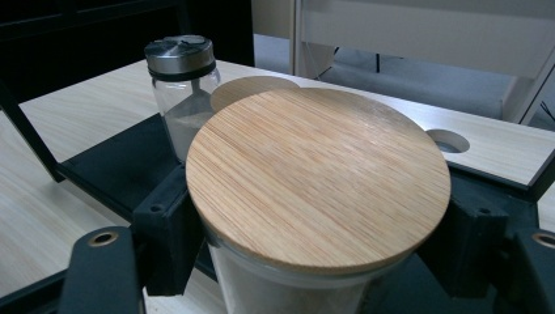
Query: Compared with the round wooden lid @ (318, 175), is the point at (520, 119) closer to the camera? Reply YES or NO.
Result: NO
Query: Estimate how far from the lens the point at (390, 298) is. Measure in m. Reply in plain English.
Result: I'd say 0.17 m.
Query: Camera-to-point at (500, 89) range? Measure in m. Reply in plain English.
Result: I'd say 1.88 m.
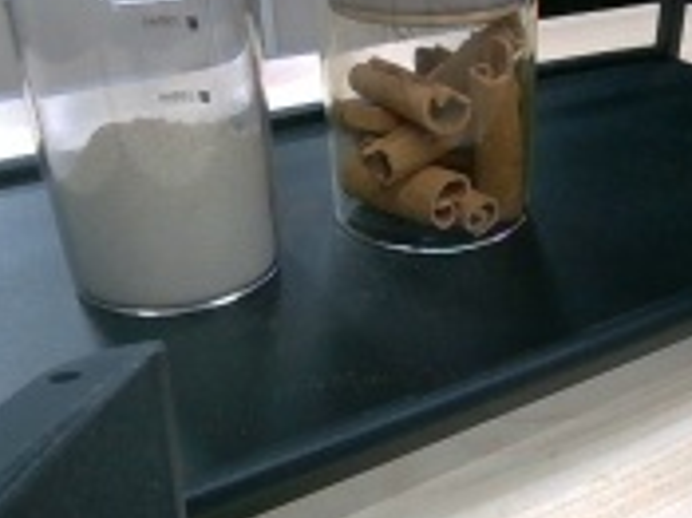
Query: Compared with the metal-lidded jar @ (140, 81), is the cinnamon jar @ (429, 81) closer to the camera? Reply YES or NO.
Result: NO
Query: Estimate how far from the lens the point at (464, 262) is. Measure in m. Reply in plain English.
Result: I'd say 0.27 m.
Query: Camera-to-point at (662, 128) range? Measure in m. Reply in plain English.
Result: I'd say 0.37 m.
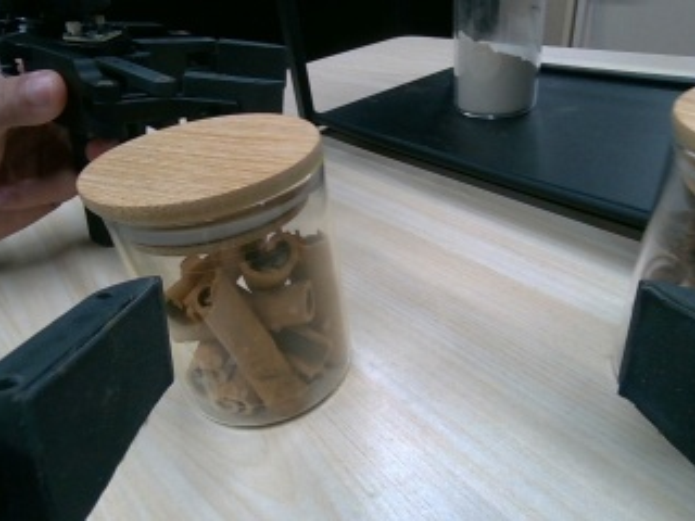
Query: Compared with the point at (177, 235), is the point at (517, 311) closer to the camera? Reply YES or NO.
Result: NO
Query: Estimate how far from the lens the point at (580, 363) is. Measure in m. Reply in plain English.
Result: I'd say 0.17 m.
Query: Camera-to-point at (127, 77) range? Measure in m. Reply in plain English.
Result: I'd say 0.19 m.
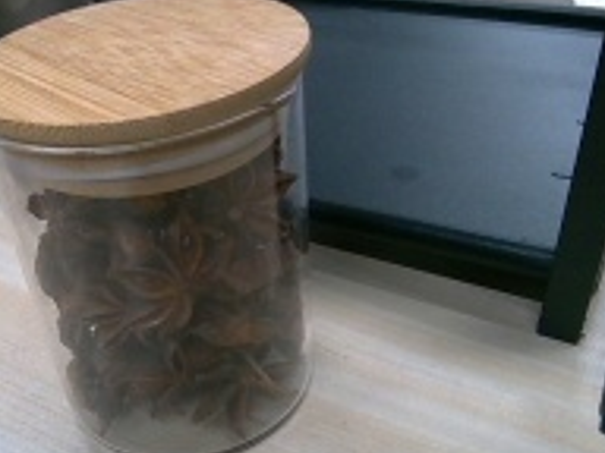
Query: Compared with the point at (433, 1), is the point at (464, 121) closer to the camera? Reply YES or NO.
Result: YES
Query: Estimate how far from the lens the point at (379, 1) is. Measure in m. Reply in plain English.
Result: I'd say 0.37 m.
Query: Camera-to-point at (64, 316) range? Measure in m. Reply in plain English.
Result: I'd say 0.14 m.
